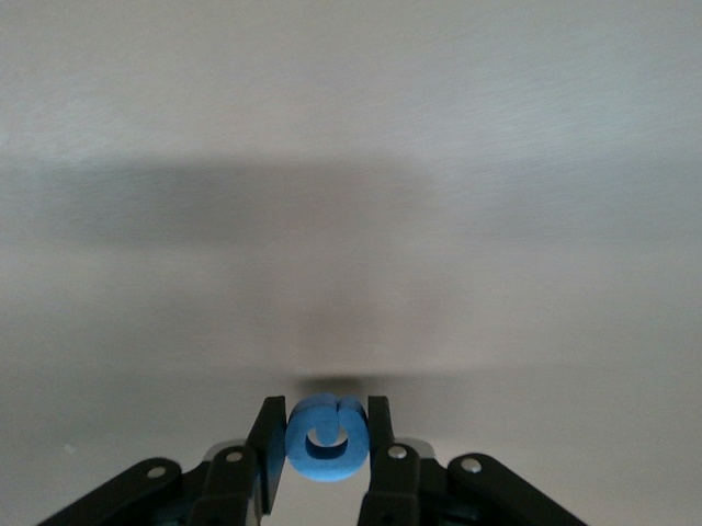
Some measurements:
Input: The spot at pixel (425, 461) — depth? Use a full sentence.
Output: The camera sees the spot at pixel (425, 461) at a depth of 120 millimetres.
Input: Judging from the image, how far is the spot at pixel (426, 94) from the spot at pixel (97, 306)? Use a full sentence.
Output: A string stretched from the spot at pixel (426, 94) to the spot at pixel (97, 306) would measure 149 millimetres.
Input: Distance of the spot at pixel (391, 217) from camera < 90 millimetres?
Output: No
